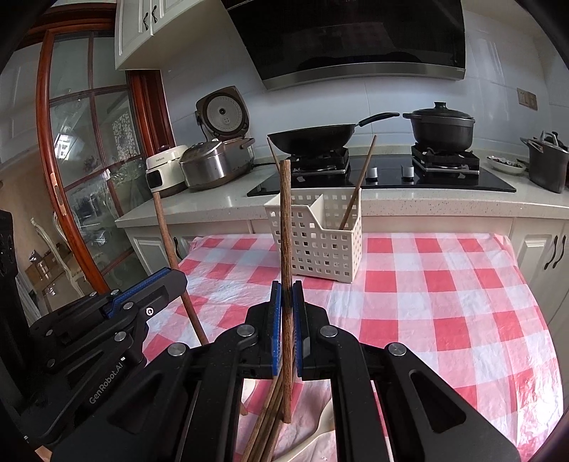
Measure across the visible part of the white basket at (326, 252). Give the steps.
Actual size ≈ 16.1 cm
Edge pixels: (326, 188), (327, 278)
Size in the image = √((327 - 326)² + (278 - 188)²) = 90 px
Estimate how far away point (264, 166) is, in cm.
102.3
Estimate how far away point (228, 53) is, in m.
0.832
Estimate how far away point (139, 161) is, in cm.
123.9
